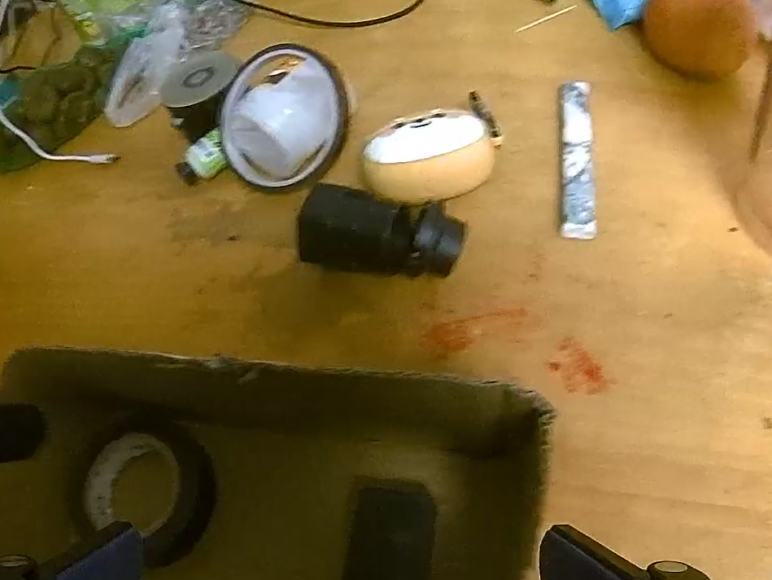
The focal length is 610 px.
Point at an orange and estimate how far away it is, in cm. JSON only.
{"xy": [700, 18], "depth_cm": 27.4}
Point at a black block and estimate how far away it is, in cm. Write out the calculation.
Pixel: (385, 567)
Edges: (343, 565), (430, 578)
Size in pixels = sqrt((430 - 343)^2 + (578 - 565)^2) = 88 px
True size ≈ 3.6 cm
Distance from the camera = focal length * true size / size in pixels = 610 * 3.6 / 88 = 25.0 cm
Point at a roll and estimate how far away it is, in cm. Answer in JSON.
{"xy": [146, 494], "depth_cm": 28.5}
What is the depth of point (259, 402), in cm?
24.9
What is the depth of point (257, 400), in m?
0.247
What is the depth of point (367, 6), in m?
0.427
